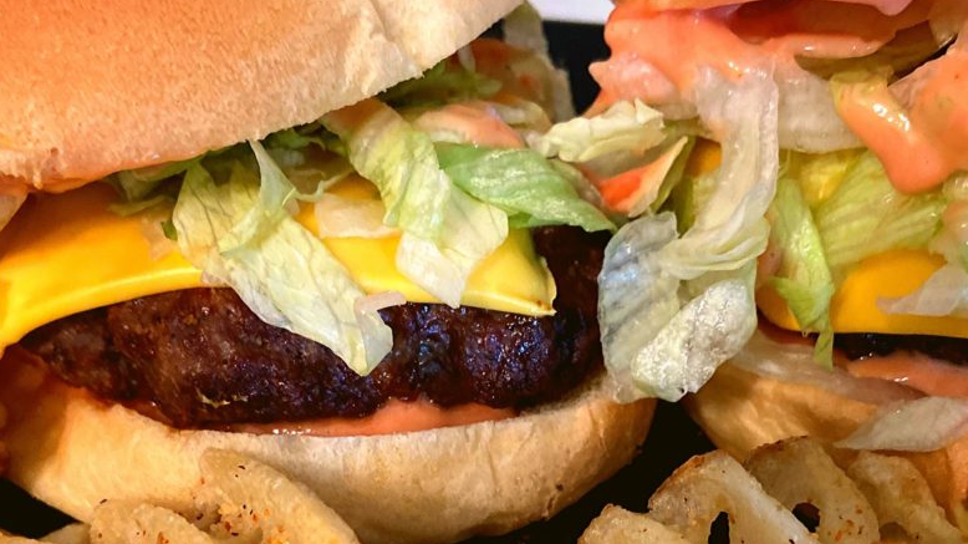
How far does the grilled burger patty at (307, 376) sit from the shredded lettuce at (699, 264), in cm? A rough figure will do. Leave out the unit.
7
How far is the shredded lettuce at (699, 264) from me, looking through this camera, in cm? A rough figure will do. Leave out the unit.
28
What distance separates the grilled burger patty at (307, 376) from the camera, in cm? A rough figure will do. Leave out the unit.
28
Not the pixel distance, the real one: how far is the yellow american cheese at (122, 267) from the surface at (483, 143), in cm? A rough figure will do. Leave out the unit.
6
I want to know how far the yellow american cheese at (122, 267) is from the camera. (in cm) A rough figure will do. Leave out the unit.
28
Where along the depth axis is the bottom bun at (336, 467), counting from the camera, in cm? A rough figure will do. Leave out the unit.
28
